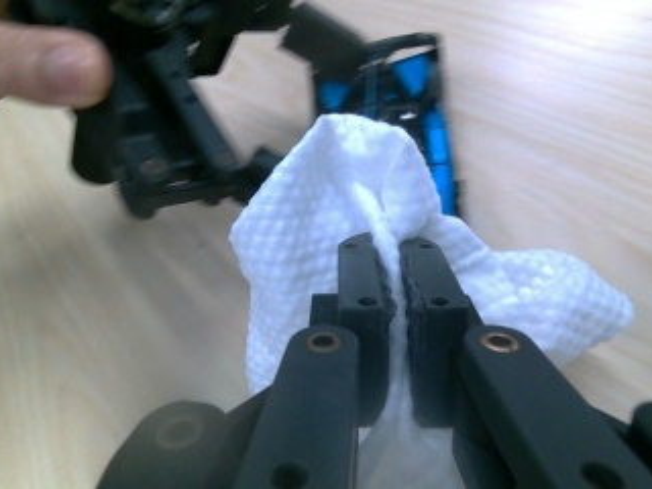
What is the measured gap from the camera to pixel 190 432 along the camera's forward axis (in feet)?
0.179

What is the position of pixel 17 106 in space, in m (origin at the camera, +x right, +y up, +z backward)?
(-0.263, 0.118, -0.387)

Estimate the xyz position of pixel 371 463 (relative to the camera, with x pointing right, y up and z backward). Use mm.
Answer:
(8, -39, -78)

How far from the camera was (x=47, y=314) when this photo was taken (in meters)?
0.215

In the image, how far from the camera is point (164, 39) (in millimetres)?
146

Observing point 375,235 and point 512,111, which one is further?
point 512,111

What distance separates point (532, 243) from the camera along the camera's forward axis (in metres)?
0.165

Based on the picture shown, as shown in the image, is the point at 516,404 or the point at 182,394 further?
the point at 182,394

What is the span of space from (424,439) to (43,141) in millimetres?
356

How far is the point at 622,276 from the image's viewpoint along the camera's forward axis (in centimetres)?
14.8

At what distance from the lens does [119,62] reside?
0.136 metres

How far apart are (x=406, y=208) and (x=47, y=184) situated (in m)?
0.281

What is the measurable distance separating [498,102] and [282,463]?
0.720 feet

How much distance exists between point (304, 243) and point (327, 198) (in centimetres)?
1.1

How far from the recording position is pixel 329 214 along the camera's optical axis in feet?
0.310

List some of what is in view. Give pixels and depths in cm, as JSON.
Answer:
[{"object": "crumpled white wipe", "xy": [343, 174], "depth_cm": 9.2}]

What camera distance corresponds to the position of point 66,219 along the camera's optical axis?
261mm

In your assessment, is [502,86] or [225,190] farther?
[502,86]
